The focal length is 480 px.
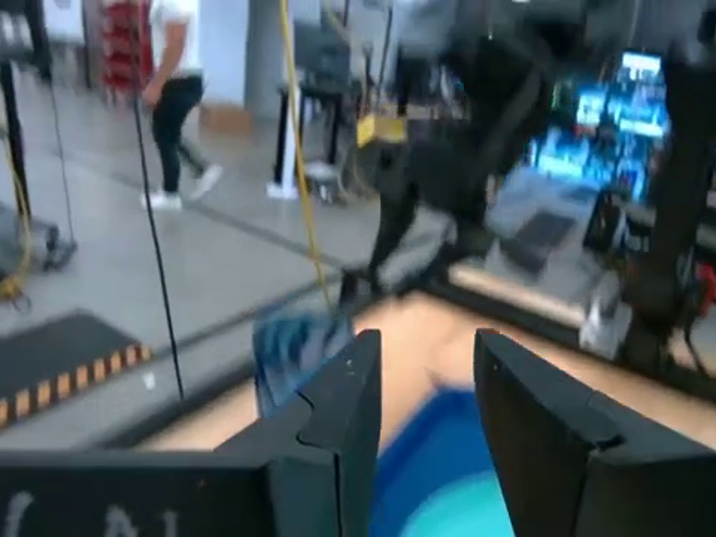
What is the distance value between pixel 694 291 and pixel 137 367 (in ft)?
6.318

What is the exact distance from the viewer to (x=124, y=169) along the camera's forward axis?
180.80 inches

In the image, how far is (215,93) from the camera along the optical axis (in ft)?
21.802

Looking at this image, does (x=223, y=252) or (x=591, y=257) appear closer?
(x=223, y=252)

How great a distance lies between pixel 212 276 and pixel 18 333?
0.994m

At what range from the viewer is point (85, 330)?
2.148m

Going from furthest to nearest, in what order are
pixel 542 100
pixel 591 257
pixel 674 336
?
1. pixel 591 257
2. pixel 674 336
3. pixel 542 100

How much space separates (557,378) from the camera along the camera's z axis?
7.7cm

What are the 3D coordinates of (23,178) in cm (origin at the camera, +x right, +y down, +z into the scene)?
(-179.6, -48.4, 267.7)

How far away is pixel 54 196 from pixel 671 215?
4.080 m

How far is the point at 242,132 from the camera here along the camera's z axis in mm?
6586

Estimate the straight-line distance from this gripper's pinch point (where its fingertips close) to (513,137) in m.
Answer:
0.278

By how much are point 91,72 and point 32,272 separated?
4.750 metres

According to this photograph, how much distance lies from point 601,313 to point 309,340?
0.550 metres

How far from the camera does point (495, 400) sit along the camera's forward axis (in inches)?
3.42

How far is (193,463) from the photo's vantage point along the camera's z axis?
3.6 cm

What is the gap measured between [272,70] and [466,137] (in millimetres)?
6868

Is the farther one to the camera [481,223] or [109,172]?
[109,172]

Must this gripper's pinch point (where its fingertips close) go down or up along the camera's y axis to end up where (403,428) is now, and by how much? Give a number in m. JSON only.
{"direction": "down", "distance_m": 0.134}

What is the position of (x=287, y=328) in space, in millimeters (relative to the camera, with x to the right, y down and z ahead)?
(-63, 55, 442)

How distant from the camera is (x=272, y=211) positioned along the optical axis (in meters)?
4.071

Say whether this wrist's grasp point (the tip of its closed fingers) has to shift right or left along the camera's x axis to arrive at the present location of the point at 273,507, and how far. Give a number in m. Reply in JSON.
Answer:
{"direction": "left", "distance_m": 0.022}

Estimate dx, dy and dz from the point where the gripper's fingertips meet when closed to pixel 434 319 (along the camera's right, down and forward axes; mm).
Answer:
(102, 58, 622)

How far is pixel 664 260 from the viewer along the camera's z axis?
0.586 meters

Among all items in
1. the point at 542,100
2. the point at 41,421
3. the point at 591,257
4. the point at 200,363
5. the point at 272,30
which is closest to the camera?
the point at 542,100

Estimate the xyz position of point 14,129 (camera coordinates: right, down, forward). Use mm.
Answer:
(-1743, -708, 2534)

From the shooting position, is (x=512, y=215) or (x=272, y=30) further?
(x=272, y=30)
